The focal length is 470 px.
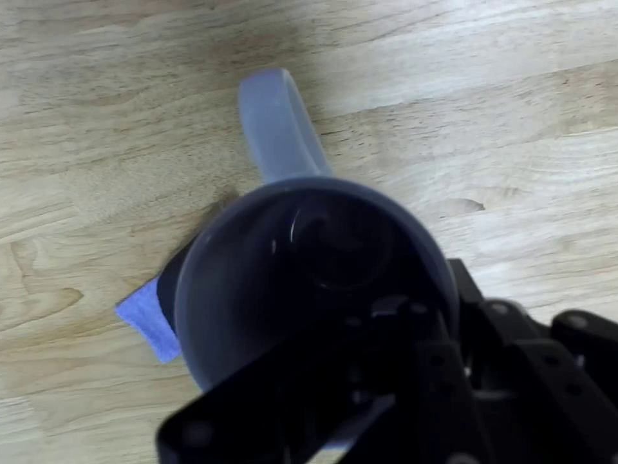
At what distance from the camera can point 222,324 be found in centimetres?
16.2

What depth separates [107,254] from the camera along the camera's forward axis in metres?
0.442

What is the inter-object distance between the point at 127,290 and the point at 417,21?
0.344 metres

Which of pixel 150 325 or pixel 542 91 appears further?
pixel 150 325

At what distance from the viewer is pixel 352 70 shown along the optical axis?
1.238ft

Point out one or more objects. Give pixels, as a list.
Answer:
- mug (257, 271)

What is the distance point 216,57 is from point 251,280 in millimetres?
254

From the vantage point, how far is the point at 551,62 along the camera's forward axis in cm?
36.1

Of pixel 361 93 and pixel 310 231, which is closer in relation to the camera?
pixel 310 231

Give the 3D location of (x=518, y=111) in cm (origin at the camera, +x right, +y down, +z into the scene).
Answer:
(17.1, -9.8, 37.3)

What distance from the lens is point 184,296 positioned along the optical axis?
13.9 centimetres

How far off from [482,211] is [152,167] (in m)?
0.286

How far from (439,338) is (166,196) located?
1.156ft

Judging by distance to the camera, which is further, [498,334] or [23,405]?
[23,405]

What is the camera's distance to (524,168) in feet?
1.266

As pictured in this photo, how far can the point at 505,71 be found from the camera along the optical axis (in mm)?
366

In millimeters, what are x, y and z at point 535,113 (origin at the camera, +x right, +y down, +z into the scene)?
(185, -97, 372)

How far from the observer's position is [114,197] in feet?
1.399
